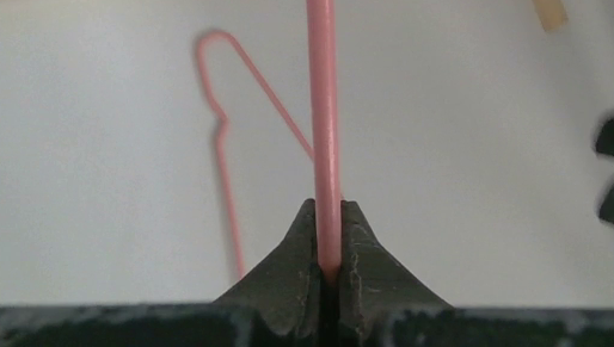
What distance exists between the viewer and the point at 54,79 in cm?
38.6

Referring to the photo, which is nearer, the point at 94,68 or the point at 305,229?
the point at 305,229

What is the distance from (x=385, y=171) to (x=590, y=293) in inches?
9.65

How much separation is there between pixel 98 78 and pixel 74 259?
0.442 feet

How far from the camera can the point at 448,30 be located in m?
0.490

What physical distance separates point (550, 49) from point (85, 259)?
48.0cm

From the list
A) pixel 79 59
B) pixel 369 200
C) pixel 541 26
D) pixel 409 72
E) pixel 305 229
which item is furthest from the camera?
pixel 541 26

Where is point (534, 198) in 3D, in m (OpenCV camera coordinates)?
(0.222, 0.024, 0.489)

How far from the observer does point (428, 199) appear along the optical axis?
18.00 inches

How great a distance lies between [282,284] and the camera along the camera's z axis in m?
0.086

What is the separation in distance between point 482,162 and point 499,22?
0.153 m

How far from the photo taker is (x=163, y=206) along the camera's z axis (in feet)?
1.296

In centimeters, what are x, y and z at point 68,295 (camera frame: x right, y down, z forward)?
(-16.5, 8.4, 37.0)

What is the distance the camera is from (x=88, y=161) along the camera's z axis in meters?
0.385

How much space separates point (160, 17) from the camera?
414 mm

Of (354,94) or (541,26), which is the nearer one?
(354,94)

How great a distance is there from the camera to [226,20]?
0.429 metres
